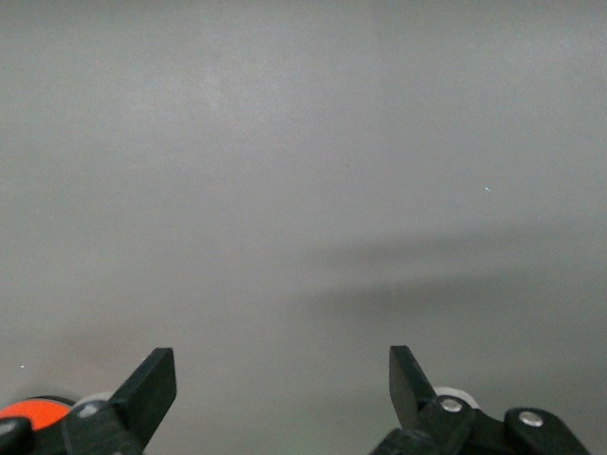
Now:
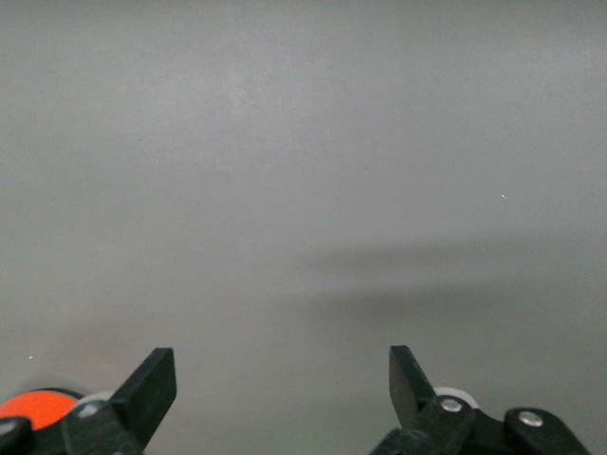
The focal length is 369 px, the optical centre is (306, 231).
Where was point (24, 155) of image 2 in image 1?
[5, 166]
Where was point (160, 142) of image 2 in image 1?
[141, 148]
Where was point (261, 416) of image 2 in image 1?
[254, 417]
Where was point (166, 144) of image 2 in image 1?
[146, 149]
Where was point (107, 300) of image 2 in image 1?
[96, 307]
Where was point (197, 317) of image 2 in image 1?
[186, 320]
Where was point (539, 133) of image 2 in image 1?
[520, 123]
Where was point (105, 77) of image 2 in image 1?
[82, 84]
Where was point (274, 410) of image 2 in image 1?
[267, 411]
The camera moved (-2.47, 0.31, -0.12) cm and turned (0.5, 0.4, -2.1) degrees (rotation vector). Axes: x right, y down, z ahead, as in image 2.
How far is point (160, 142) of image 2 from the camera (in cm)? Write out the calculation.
Same point in image 1: (141, 148)
Lens distortion: small
With the camera's turn undone = (141, 148) rotated by (-0.5, -0.4, 2.1) degrees = (141, 145)
Parallax in x = 141 - 160 = -19 px
Pixels from centre = 141 - 306 = -165 px
Depth = (focal length * move right - pixels from centre * move ahead) / parallax = (369 * (-2.47) - (-165) * (-0.12)) / (-19) = (-911.43 - 19.8) / (-19) = -931.23 / (-19) = 49.0 cm
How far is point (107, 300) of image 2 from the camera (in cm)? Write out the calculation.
Same point in image 1: (96, 307)
Lens distortion: small
With the camera's turn undone = (96, 307) rotated by (-0.5, -0.4, 2.1) degrees = (89, 303)
Parallax in x = 89 - 107 = -18 px
Pixels from centre = 89 - 306 = -217 px
Depth = (focal length * move right - pixels from centre * move ahead) / parallax = (369 * (-2.47) - (-217) * (-0.12)) / (-18) = (-911.43 - 26.04) / (-18) = -937.47 / (-18) = 52.1 cm
